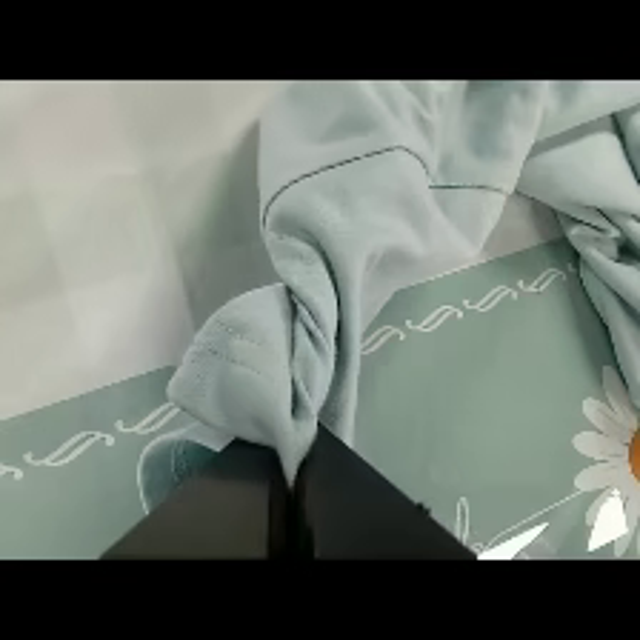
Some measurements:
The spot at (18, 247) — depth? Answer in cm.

Roughly 25.7 cm from the viewpoint.

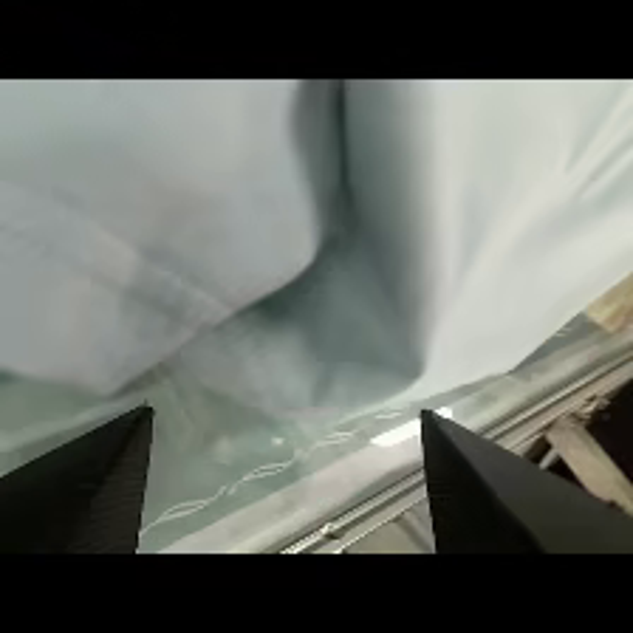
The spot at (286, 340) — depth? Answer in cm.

Roughly 21.0 cm from the viewpoint.

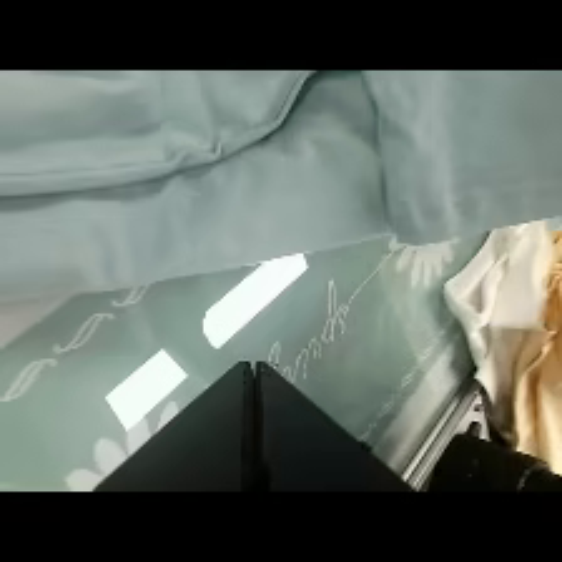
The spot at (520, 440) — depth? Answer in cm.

Roughly 61.8 cm from the viewpoint.

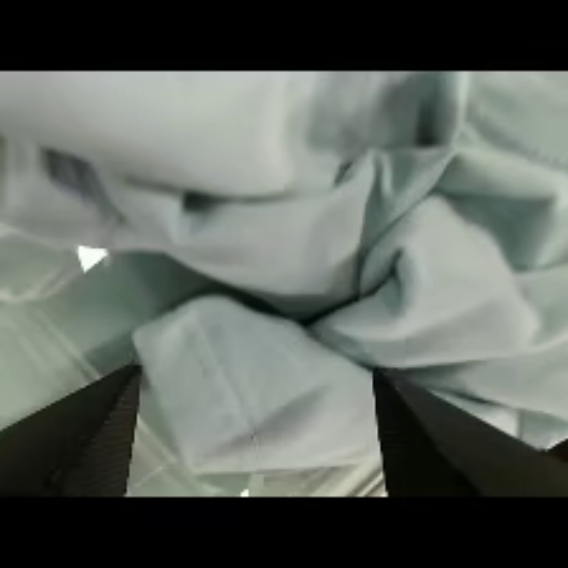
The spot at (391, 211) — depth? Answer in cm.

Roughly 21.7 cm from the viewpoint.

